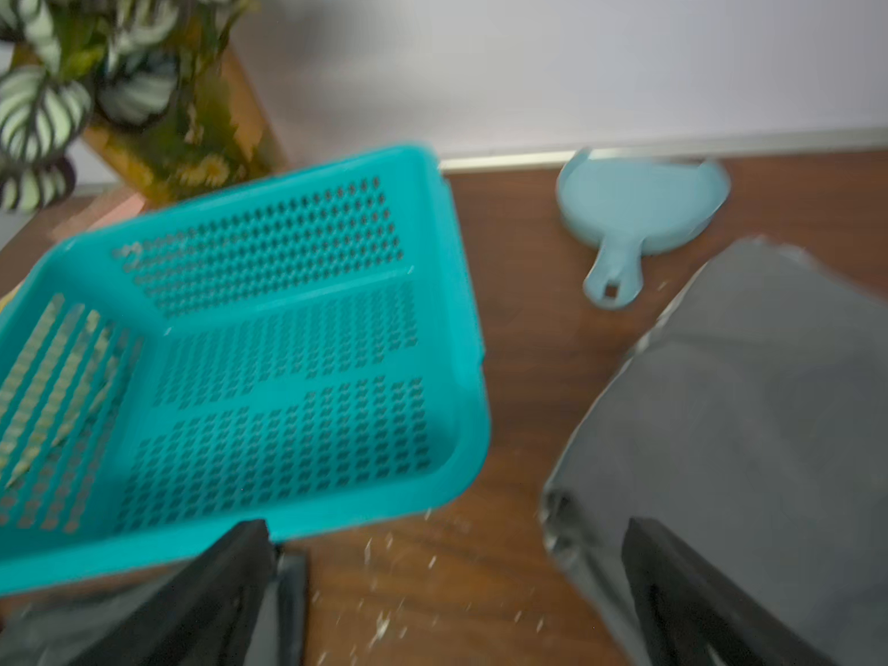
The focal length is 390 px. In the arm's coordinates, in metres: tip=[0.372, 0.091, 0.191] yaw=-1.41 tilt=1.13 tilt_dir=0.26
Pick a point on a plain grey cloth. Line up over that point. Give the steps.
Plain grey cloth: at (787, 426)
Going straight down, the gripper lands at: (484, 603)
Gap right in the picture ≈ 0.191 m
Gap up in the picture ≈ 0.080 m
Picture right, in the arm's axes = (cos(yaw), sin(yaw)) = (cos(-1.41), sin(-1.41)) = (0.160, -0.987)
Picture up, in the arm's axes = (-sin(yaw), cos(yaw)) = (0.987, 0.160)
Move = gap right × picture right + gap up × picture up = 0.191 × (0.160, -0.987) + 0.080 × (0.987, 0.160) = (0.110, -0.176) m
Goal = tip + move = (0.372, 0.091) + (0.110, -0.176) = (0.482, -0.085) m
Length of the move = √(0.110² + (-0.176)²) = 0.208 m
Lined up before moving (within 0.02 m)? 0.208 ≥ 0.02, so no
